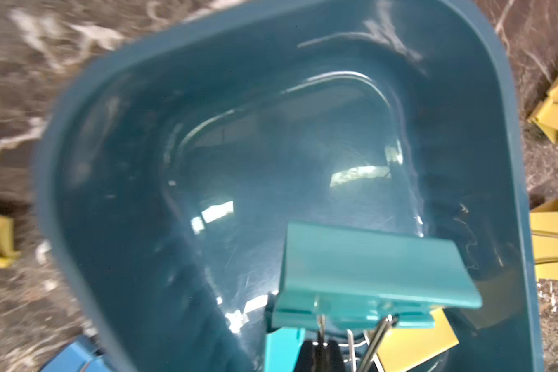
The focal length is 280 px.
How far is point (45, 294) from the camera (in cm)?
15.3
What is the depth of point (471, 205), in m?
0.137
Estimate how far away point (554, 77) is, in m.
0.173
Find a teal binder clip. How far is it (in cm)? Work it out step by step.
Position in the image: (358, 276)
Edge pixels: (281, 274), (476, 288)
Size in pixels = √((476 − 281)² + (288 − 274)²) = 196 px
Physical size ≈ 5.0 cm
Depth = focal length × physical size / size in pixels = 280 × 5.0 / 196 = 7.1 cm
